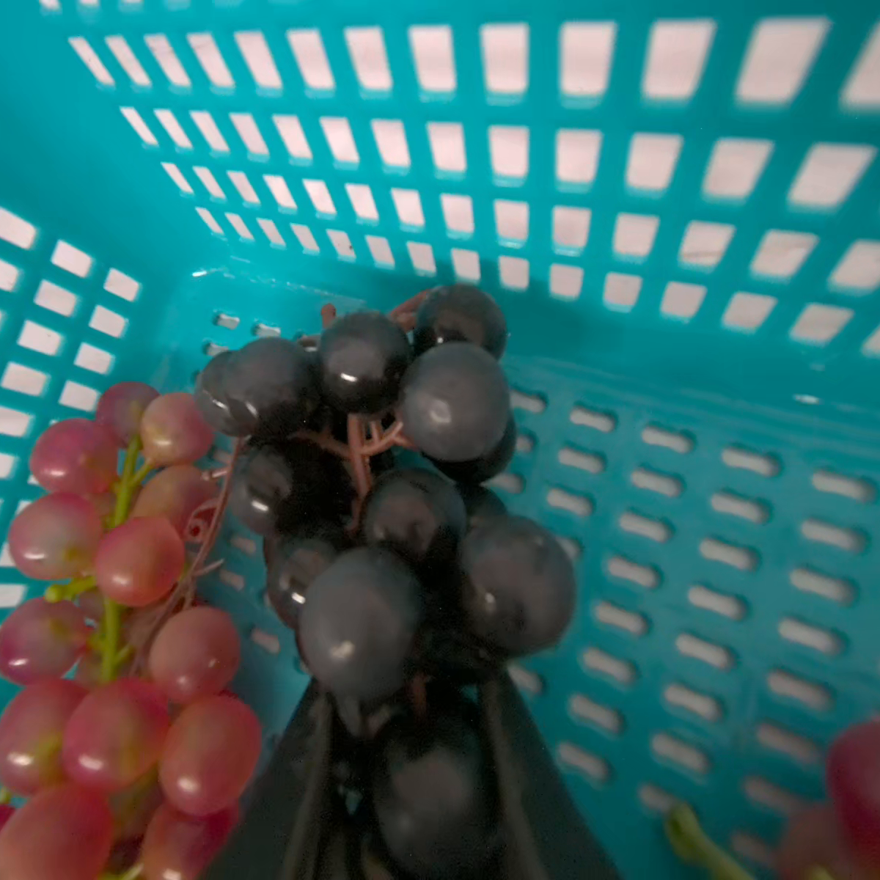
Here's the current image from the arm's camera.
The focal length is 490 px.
| gap fingertips the teal basket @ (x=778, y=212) (cm) | 9.9 |
